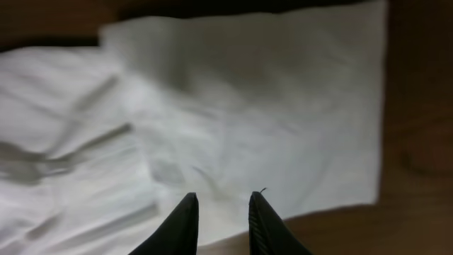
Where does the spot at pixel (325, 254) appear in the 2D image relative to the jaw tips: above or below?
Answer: below
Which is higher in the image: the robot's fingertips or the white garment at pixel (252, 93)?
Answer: the white garment at pixel (252, 93)
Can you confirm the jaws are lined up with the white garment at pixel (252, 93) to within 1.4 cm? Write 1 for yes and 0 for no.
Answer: 0
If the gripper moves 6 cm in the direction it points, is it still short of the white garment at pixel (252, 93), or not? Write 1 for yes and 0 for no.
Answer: 1
